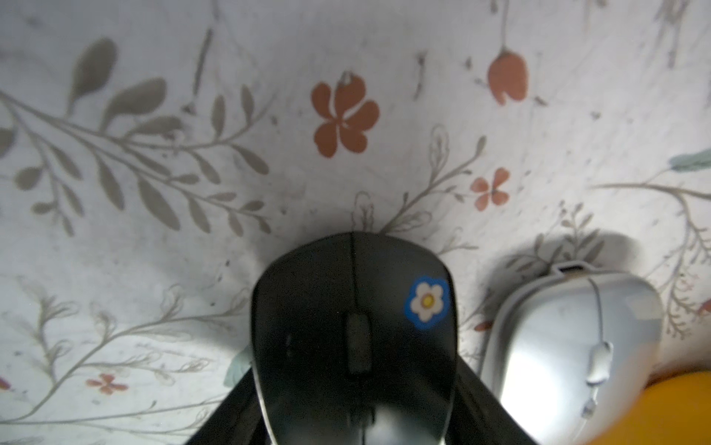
Input: Could you work out the full three-part move from my fingertips to the blue flower sticker near (428, 303)? [centimetres] Answer in a sentence.
Output: To bring the fingertips to the blue flower sticker near (428, 303), the gripper must move 1.9 cm right, 4.1 cm up and 1.4 cm back.
